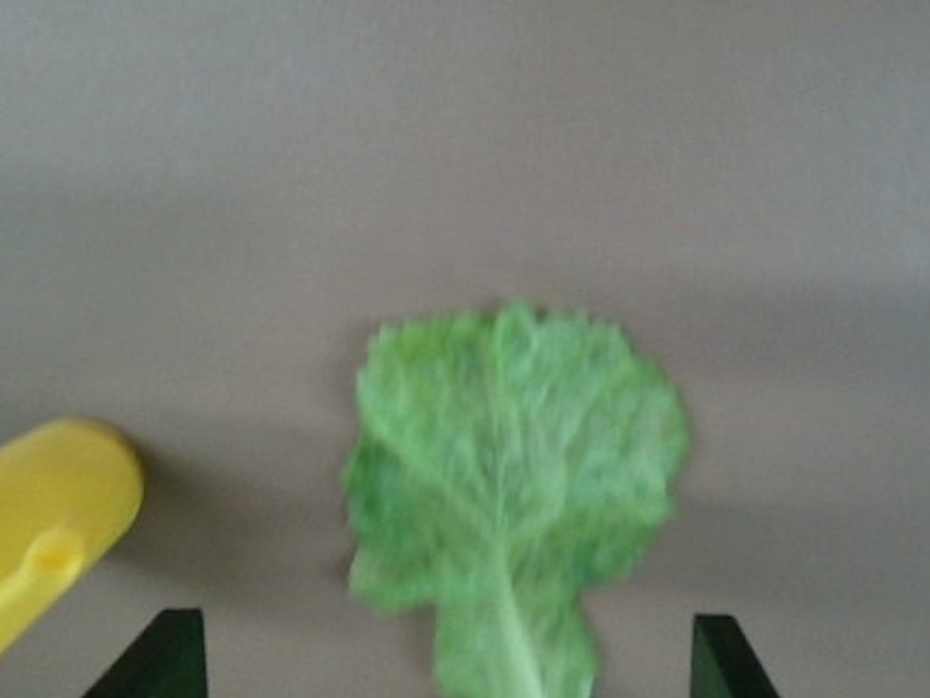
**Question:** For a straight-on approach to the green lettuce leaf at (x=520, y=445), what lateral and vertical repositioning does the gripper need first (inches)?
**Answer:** Right: 0.6 inches, up: 0.4 inches.

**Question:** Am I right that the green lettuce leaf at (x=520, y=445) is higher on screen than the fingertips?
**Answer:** Yes.

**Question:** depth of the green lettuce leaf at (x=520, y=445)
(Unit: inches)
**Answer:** Approx. 10.8 inches.

